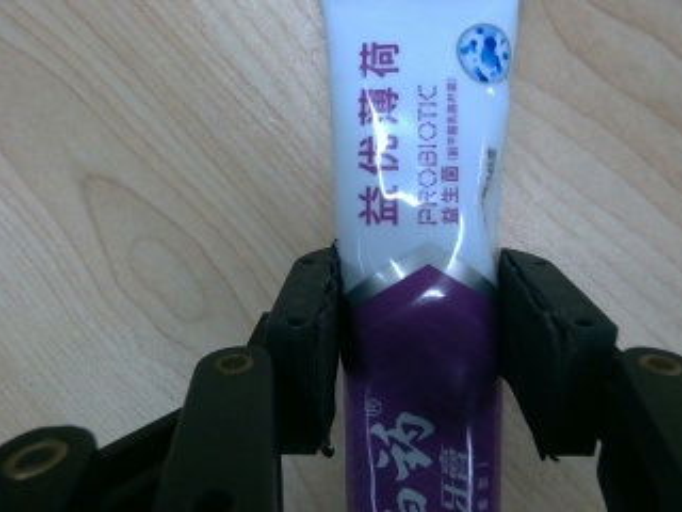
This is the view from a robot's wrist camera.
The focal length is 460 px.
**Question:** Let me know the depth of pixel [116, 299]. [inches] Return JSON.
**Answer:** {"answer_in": 4.7}

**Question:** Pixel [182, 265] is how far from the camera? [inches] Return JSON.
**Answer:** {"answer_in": 4.6}

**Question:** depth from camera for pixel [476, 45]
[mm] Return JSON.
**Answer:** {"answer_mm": 79}

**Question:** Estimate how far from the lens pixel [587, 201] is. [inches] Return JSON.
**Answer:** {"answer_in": 4.1}

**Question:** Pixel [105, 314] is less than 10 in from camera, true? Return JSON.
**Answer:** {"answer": true}

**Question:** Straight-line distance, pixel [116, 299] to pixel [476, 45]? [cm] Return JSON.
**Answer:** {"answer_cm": 10.2}

